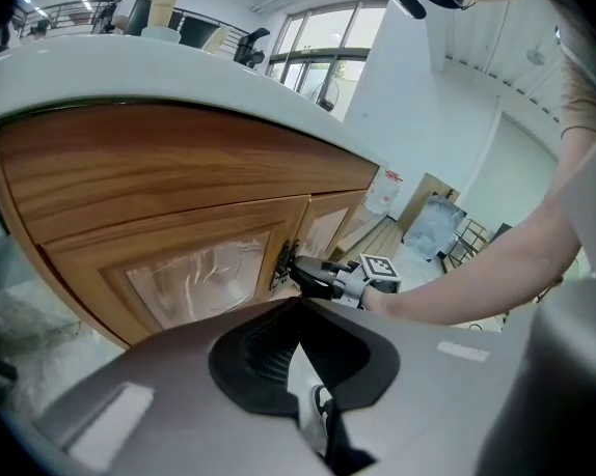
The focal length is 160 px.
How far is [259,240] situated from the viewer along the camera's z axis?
20.6 centimetres

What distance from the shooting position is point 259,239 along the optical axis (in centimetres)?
20.6

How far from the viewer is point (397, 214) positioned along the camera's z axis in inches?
91.76

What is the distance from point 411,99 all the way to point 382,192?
1.79m

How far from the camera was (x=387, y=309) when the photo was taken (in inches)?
8.54

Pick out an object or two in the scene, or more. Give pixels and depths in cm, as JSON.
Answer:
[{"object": "cabinet", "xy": [171, 171], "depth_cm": 8.8}]

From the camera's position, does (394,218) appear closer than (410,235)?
No

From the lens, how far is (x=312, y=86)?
9.198 ft

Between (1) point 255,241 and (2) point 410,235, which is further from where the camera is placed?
(2) point 410,235

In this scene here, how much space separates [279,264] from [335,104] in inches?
152.01

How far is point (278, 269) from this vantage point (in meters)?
0.29

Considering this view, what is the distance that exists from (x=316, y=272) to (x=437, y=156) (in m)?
2.78

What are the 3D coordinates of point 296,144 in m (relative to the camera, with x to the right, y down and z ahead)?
(-0.002, -0.098, 0.147)

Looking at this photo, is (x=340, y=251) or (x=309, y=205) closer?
(x=309, y=205)

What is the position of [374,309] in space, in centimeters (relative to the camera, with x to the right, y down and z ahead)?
(12.2, 11.7, 22.8)

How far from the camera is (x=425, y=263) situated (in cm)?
164.3

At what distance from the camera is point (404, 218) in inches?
89.07

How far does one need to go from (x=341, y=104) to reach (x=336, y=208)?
12.002 feet
